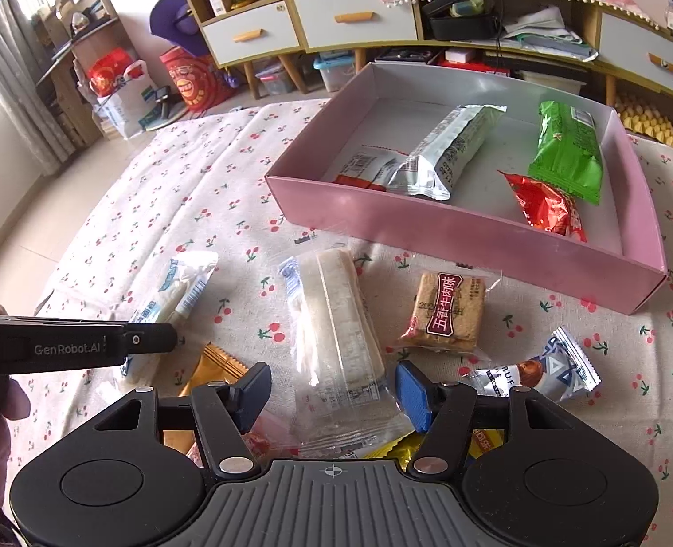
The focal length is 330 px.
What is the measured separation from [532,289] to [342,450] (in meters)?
0.140

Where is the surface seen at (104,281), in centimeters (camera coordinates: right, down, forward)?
(-22.7, 0.5, 26.7)

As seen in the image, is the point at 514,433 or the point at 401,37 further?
the point at 401,37

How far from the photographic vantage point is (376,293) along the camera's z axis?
19.4 cm

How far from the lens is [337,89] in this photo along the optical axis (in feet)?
3.528

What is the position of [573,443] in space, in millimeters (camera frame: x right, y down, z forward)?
(53, 37, 52)

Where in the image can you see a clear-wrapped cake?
[338,337]

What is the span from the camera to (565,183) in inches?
7.12

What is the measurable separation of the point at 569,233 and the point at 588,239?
1.86 inches

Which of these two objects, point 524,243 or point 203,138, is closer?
point 524,243

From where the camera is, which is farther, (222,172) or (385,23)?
(385,23)

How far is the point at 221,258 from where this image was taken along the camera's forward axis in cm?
23.9

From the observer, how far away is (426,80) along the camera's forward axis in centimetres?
27.9

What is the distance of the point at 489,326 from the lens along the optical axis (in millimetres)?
167

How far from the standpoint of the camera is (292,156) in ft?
0.728

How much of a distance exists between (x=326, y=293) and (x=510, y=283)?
0.109 metres

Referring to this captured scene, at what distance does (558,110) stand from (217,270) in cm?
29.8

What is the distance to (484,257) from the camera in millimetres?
177
